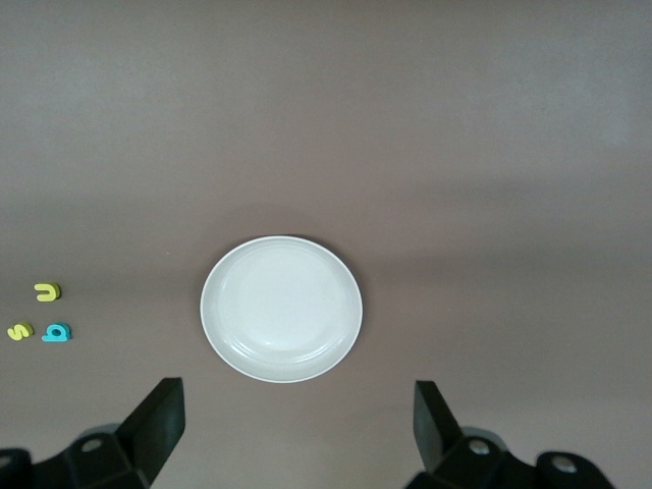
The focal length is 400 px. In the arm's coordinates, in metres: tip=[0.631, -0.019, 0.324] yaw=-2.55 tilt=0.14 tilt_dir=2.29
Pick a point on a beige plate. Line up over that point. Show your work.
Beige plate: pixel (282, 309)
Going straight down, the gripper lands at: (311, 227)
Error right in the picture ≈ -0.039 m
Error up in the picture ≈ -0.106 m
Picture right, in the arm's axes = (cos(yaw), sin(yaw)) = (cos(-2.55), sin(-2.55)) = (-0.830, -0.558)
Picture up, in the arm's axes = (-sin(yaw), cos(yaw)) = (0.558, -0.830)
Move = error right × picture right + error up × picture up = -0.039 × (-0.830, -0.558) + (-0.106) × (0.558, -0.830) = (-0.027, 0.110) m
Target = tip + move = (0.631, -0.019) + (-0.027, 0.110) = (0.604, 0.091) m
Distance to move = √((-0.027)² + 0.110²) = 0.113 m
Already lined up (within 0.02 m)? 0.113 ≥ 0.02, so no
